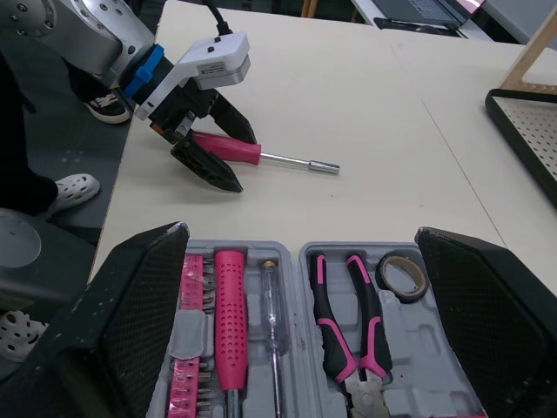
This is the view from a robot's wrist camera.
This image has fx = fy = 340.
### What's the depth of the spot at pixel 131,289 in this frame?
about 64 millimetres

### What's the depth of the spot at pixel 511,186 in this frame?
about 410 millimetres

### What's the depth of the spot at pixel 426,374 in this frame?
about 247 millimetres

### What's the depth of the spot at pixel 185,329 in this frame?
about 231 millimetres

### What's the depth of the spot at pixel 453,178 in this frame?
about 405 millimetres

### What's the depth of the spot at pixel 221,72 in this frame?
about 260 millimetres

